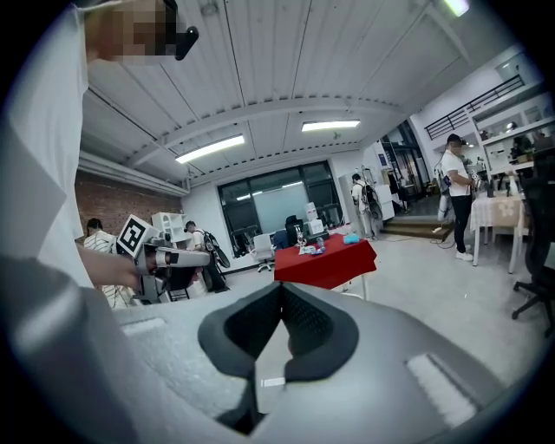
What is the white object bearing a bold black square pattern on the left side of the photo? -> It appears to be a panel carrying a printed square visual marker, attached to a device near a person's hand.
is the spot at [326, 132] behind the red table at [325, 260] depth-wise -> Yes.
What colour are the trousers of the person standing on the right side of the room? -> Black.
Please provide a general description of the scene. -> The photo shows a spacious indoor workspace with a white ceiling, bright strip lights and a pale floor, viewed through a wide-angle lens. Several people are standing or working around the room, among tables, chairs and shelves. The dark jaws of a gripper are visible in the foreground.
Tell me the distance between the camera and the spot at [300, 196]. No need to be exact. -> Around 4.0 meters.
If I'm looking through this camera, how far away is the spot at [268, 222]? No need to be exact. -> Around 3.9 meters.
